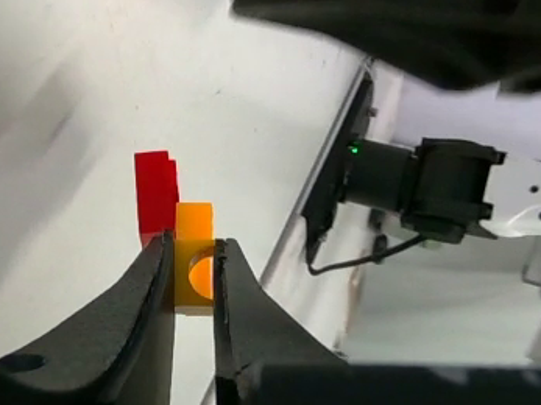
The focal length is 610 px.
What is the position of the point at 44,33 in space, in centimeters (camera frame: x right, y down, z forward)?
(-6.1, -4.6, 15.9)

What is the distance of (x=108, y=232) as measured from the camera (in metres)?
0.221

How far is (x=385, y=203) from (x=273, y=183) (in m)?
0.181

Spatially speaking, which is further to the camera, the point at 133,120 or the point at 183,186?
the point at 183,186

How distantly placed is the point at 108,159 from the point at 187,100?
59 millimetres

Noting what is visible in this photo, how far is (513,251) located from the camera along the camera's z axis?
119.8cm

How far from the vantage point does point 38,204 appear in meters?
0.177

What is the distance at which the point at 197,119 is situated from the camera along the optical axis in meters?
0.270

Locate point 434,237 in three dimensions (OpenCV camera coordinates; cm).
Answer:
(14.3, 3.0, 55.3)

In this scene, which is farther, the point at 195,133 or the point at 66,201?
the point at 195,133

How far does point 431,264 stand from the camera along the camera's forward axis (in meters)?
1.310

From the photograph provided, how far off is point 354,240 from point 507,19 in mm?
754

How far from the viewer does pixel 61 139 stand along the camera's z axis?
17.9 cm

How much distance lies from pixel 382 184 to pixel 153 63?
375 mm

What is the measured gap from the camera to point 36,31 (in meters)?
0.156

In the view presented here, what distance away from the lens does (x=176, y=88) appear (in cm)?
24.3

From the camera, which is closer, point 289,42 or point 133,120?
point 133,120
